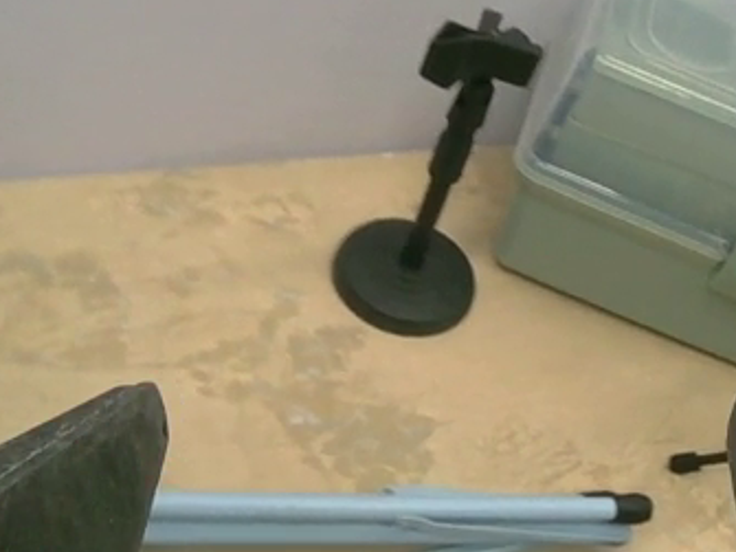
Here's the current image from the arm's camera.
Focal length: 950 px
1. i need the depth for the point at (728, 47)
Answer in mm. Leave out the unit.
666
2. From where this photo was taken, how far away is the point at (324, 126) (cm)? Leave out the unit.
78.5
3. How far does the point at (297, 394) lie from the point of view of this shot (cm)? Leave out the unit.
63.6
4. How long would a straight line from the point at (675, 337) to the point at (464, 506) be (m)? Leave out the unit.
0.281
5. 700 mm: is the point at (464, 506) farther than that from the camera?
No.
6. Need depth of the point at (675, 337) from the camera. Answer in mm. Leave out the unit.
741
